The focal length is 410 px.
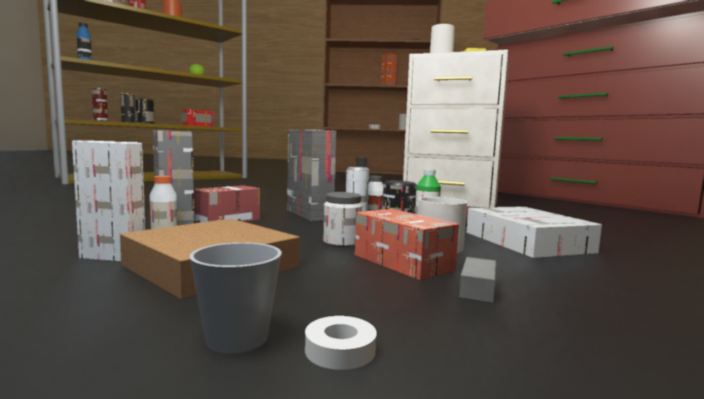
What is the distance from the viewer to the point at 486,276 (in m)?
0.518

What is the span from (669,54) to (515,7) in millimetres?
525

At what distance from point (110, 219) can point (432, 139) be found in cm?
91.6

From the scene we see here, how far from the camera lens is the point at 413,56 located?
126.5 centimetres

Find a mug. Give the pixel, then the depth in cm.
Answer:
(442,38), 125.7 cm

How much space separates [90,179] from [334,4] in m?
2.417

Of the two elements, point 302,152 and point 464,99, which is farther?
point 464,99

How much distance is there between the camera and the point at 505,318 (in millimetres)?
468

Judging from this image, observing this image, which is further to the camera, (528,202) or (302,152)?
(528,202)

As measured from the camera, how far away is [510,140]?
1.708 metres

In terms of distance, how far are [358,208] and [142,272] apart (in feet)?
1.201

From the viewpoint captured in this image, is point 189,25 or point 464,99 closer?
point 464,99

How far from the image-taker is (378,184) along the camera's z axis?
101.1cm

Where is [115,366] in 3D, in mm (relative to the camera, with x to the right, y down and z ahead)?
(-199, 141, 344)

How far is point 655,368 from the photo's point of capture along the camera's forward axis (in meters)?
0.372

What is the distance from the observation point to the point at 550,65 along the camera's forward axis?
1565mm

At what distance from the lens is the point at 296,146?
3.454 ft

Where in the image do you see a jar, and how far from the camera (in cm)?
(341, 219), 74.4 cm

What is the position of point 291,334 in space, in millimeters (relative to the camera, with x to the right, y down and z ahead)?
(-61, 136, 412)

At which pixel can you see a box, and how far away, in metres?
[310, 171], 0.978 metres
